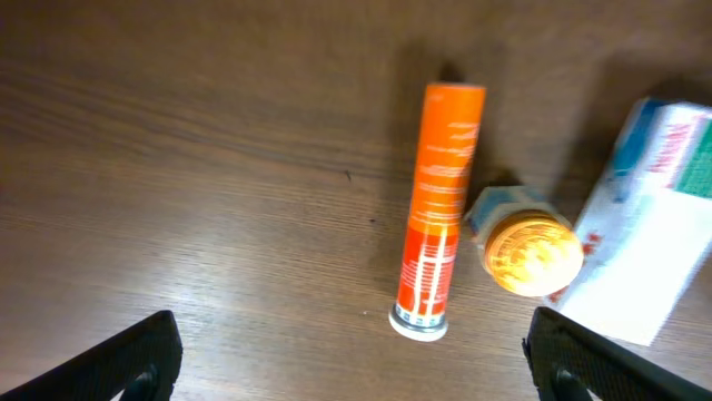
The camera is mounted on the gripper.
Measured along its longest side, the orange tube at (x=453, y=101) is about 133 millimetres.
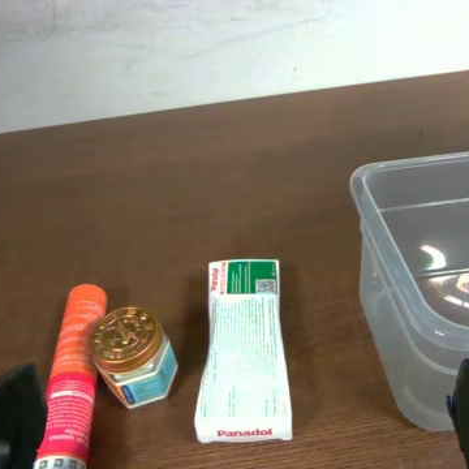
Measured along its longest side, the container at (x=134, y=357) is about 60 millimetres.
